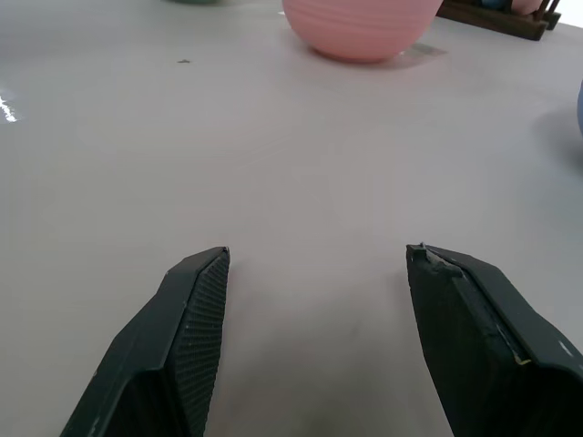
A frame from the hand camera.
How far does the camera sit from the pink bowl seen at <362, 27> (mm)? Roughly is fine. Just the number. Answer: 250
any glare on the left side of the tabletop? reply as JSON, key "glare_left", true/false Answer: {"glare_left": true}
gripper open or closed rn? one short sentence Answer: The gripper is open.
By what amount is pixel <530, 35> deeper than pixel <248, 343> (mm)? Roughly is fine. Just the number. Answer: 381
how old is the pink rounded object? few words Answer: Can't tell from the photo.
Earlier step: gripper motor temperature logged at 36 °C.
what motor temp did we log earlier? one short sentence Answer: The gripper motor was logged at 36 °C.
